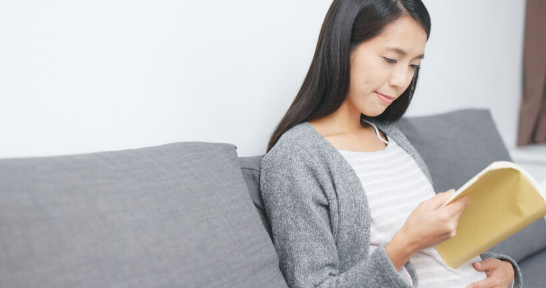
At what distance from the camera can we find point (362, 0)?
1.08 metres

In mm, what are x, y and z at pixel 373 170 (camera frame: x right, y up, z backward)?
(207, -55, -1087)

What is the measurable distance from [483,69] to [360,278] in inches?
71.2

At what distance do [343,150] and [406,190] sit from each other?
0.50ft

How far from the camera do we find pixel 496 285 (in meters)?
1.03

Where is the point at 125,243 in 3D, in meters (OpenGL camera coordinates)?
(-0.19, -0.13, -0.66)

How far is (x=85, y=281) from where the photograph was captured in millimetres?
608

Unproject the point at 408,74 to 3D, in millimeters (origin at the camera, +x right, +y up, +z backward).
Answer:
(280, 143, -1095)

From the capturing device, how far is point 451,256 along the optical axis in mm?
966

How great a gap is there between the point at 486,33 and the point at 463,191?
1778 millimetres

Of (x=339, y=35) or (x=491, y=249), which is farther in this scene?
(x=491, y=249)

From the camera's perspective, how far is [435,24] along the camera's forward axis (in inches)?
79.2

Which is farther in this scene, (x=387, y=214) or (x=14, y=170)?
(x=387, y=214)

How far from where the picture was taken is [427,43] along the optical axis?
6.55 ft

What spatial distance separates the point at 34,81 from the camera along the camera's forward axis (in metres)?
0.88

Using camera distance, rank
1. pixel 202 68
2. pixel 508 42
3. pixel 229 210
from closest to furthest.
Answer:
pixel 229 210, pixel 202 68, pixel 508 42

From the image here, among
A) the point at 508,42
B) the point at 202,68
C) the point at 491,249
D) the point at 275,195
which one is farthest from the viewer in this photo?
the point at 508,42

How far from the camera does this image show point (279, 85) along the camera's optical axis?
1.39 meters

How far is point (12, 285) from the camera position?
0.56 m

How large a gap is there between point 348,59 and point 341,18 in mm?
86

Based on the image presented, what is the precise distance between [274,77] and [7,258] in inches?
35.8

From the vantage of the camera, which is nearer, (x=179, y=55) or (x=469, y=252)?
(x=469, y=252)

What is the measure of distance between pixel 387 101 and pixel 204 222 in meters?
0.52
